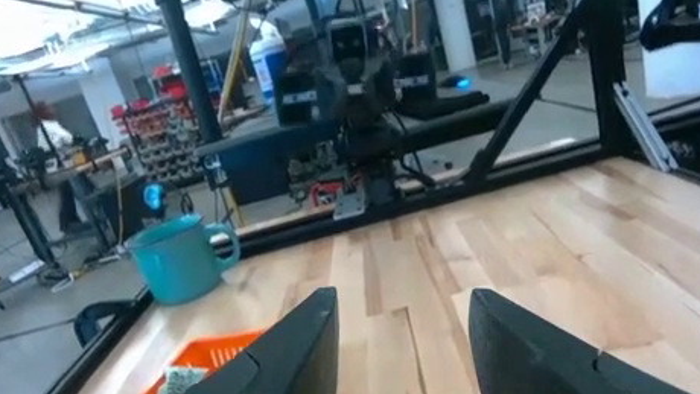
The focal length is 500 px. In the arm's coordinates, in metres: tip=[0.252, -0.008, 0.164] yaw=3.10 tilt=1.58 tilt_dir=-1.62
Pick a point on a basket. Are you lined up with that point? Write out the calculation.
Basket: pixel (209, 350)
Where the gripper would land if lowered vertically: below the image
Offset right in the image ≈ -0.168 m
Offset up in the image ≈ 0.231 m
Image right, in the arm's axes = (cos(yaw), sin(yaw)) = (cos(3.10), sin(3.10)) = (-0.999, 0.042)
Image up, in the arm's axes = (-sin(yaw), cos(yaw)) = (-0.042, -0.999)
Move = offset right × image right + offset up × image up = -0.168 × (-0.999, 0.042) + 0.231 × (-0.042, -0.999) = (0.158, -0.238) m
Goal = tip + move = (0.252, -0.008) + (0.158, -0.238) = (0.410, -0.246) m
Length of the move = √(0.158² + (-0.238)²) = 0.286 m
Lined up (within 0.02 m)? 0.286 ≥ 0.02, so no
